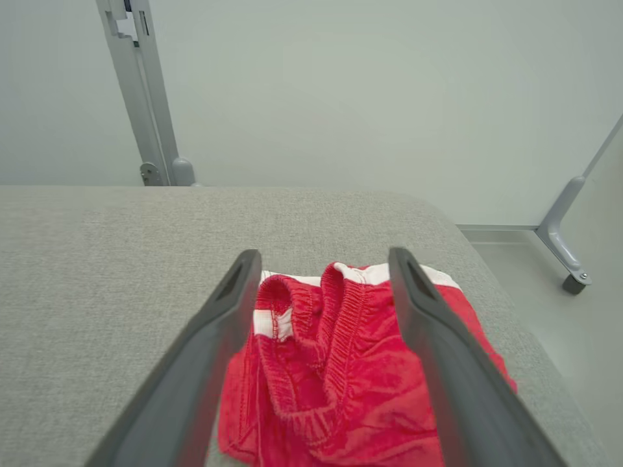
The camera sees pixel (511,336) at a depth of 0.264 metres.
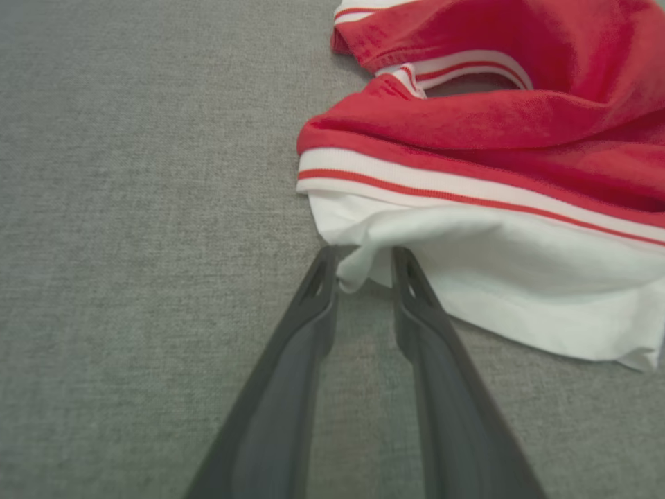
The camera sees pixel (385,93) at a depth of 0.142 metres.
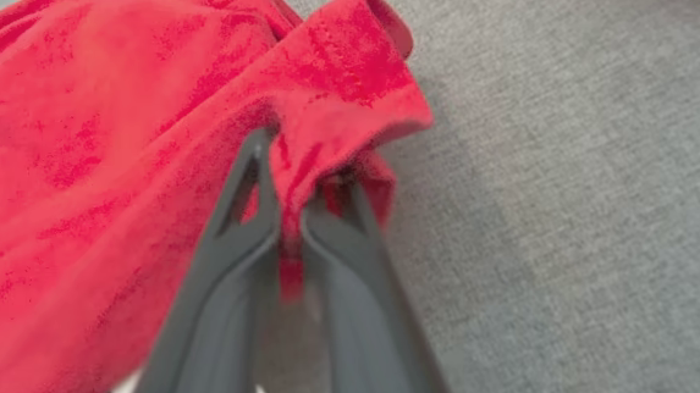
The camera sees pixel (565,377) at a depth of 0.139 metres.
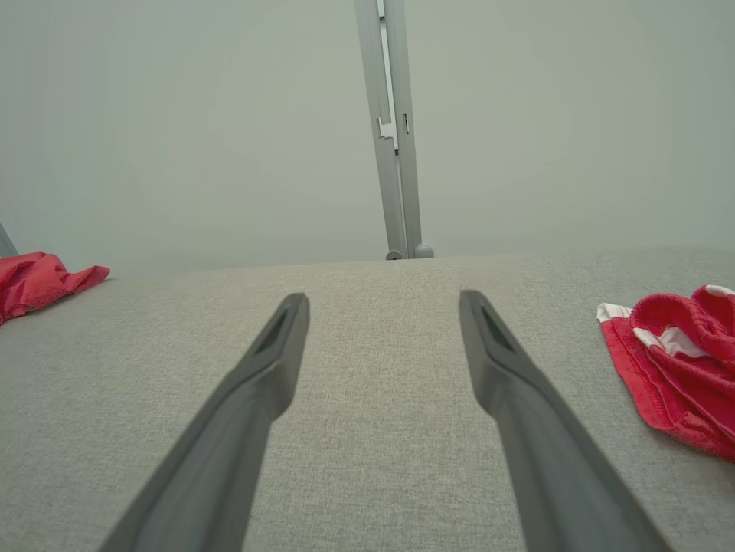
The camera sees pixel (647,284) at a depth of 0.356 metres.
